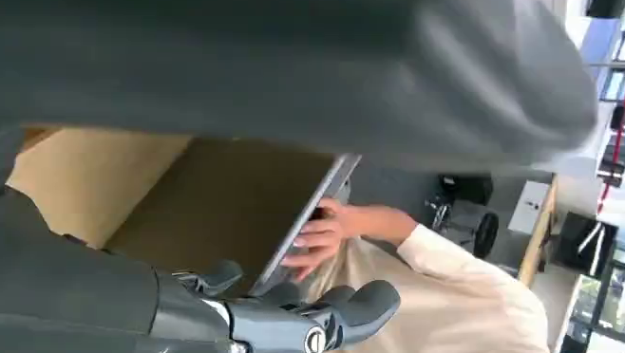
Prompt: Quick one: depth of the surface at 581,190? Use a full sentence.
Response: The surface at 581,190 has a depth from the camera of 10.9 ft.

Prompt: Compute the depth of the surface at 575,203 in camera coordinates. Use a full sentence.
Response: The camera is separated from the surface at 575,203 by 11.0 ft.

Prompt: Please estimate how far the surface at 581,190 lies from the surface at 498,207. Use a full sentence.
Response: The surface at 581,190 and the surface at 498,207 are 2.1 ft apart.

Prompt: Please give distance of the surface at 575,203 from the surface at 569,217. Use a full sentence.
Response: The vector from the surface at 575,203 to the surface at 569,217 has a length of 0.4 ft.

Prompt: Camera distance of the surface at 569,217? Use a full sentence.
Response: From where the picture was taken, the surface at 569,217 is about 11.2 ft away.

